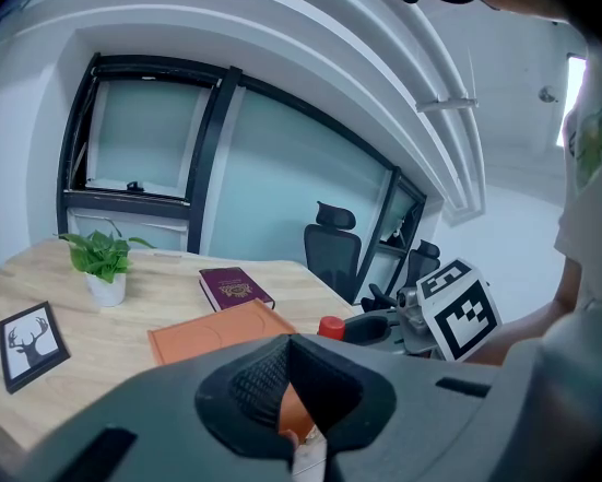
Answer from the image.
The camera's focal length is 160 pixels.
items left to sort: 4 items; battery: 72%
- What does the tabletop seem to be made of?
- The tabletop seems to be made of light wood.
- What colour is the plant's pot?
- The plant's pot is white.
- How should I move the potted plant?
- Grip the pot, keep it upright.
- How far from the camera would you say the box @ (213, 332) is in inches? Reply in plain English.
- The box @ (213, 332) sits about 9.5 inches away.
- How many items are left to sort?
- There are 4 items left to sort.
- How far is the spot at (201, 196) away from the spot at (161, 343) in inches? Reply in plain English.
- About 33.9 inches, straight-line.
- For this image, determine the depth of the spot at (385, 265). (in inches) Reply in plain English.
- I'd estimate 87.8 inches.
